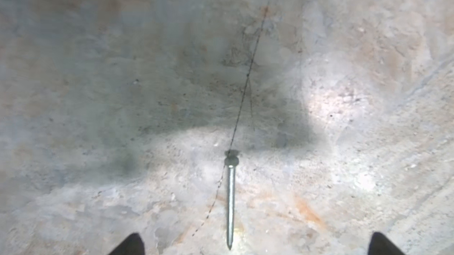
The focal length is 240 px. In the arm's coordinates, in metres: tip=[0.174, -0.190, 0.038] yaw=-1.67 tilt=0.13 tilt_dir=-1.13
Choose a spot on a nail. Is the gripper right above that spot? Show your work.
Nail: at (231, 202)
Going straight down, the gripper lands at: (247, 183)
Offset right in the picture ~ -0.009 m
Offset up in the picture ~ -0.010 m
Picture right, in the arm's axes = (cos(yaw), sin(yaw)) = (cos(-1.67), sin(-1.67)) = (-0.099, -0.995)
Picture up, in the arm's axes = (-sin(yaw), cos(yaw)) = (0.995, -0.099)
Move = offset right * picture right + offset up * picture up = -0.009 * (-0.099, -0.995) + (-0.010) * (0.995, -0.099) = (-0.009, 0.010) m
Goal = tip + move = (0.174, -0.190) + (-0.009, 0.010) = (0.165, -0.180) m
Distance to move = sqrt((-0.009)**2 + 0.010**2) = 0.013 m
Lined up (within 0.02 m)? 0.013 < 0.02, so yes
